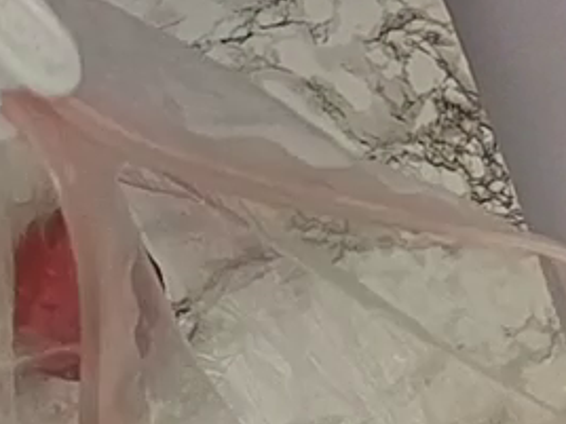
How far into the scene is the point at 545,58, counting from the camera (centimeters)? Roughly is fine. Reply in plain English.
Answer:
Seen from the camera, the point at 545,58 lies at a depth of 64 cm.
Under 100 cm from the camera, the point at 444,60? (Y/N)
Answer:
Y
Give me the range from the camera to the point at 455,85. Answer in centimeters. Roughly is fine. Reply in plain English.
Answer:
The range from the camera to the point at 455,85 is 64 cm.
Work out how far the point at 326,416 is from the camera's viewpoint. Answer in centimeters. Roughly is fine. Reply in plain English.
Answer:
Seen from the camera, the point at 326,416 lies at a depth of 44 cm.
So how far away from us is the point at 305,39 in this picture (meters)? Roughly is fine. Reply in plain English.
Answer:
In camera coordinates, the point at 305,39 has a depth of 0.53 m.
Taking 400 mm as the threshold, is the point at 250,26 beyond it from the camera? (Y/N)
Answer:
Y
